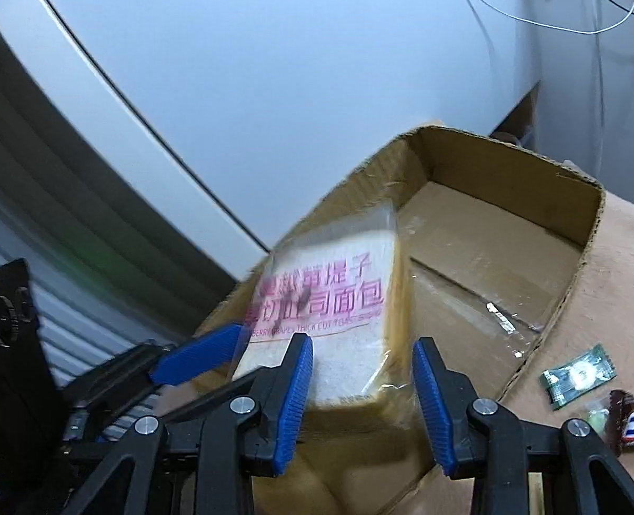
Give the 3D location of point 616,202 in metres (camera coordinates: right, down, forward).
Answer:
(0.236, -0.046, 0.172)

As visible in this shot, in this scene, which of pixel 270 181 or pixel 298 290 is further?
pixel 270 181

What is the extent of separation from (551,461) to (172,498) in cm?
9.5

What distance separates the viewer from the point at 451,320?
0.198m

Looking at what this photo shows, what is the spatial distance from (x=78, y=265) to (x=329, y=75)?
37.6 centimetres

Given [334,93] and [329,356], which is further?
[334,93]

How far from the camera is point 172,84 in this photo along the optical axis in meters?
0.209

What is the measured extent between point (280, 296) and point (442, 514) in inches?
6.20

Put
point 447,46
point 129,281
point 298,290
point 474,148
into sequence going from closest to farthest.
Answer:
point 298,290 < point 474,148 < point 447,46 < point 129,281

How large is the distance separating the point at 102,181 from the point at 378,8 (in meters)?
0.358

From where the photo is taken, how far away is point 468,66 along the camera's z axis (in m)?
0.359

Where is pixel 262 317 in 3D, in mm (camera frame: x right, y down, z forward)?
(-27, 29, 156)

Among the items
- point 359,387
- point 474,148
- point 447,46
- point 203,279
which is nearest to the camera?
point 359,387

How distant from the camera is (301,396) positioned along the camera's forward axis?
94 mm

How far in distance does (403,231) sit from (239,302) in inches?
5.51

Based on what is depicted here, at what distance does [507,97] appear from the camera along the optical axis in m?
0.442

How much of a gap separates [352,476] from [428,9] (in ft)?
1.510

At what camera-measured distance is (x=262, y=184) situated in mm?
296

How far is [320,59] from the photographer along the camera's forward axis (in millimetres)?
261

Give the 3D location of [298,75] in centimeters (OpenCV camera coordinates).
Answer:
(-2.1, -16.4, 26.0)

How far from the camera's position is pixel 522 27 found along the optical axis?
0.376 m

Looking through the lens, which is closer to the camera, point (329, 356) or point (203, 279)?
point (329, 356)

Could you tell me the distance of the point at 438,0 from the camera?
282mm
